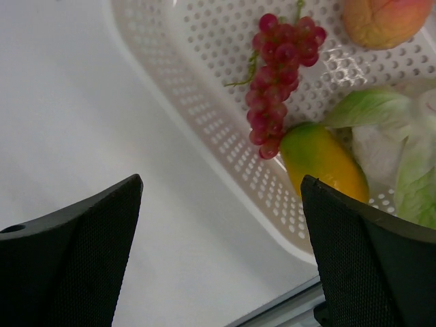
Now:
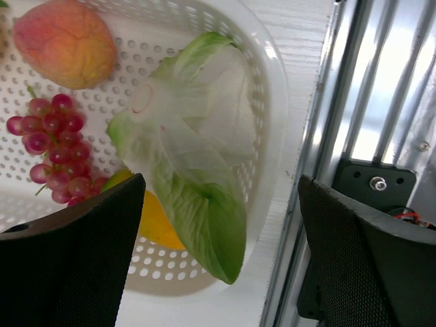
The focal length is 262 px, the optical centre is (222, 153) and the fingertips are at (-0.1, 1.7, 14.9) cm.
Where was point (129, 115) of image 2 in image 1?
[420, 106]
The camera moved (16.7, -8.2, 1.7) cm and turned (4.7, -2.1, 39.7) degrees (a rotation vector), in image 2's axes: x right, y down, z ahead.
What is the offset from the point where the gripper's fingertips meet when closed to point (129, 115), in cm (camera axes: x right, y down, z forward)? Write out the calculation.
Match in image 1: (420, 106)
Lens distortion: small
With the camera's turn undone = (420, 106) rotated by (-4.7, 2.1, -39.7) degrees = (359, 8)
Parallax in x = 359 - 129 = 230 px
Pixels from centre = 359 - 222 = 137 px
Depth = (focal length * move right - pixels from centre * move ahead) / parallax = (262 * 16.7 - 137 * 1.7) / 230 = (4375.4 - 232.9) / 230 = 4142.5 / 230 = 18.0 cm
Right of the camera = (x - centre x) * depth / focal length = (129 - 222) * 18.0 / 262 = -6.4 cm
Down from the camera = (y - centre y) * depth / focal length = (115 - 153) * 18.0 / 262 = -2.6 cm
Offset = (right, down, depth) - fingertips = (-6.4, -2.6, 18.0) - (-0.1, 1.7, 14.9) = (-6.3, -4.3, 3.1) cm
Between the fingers? no
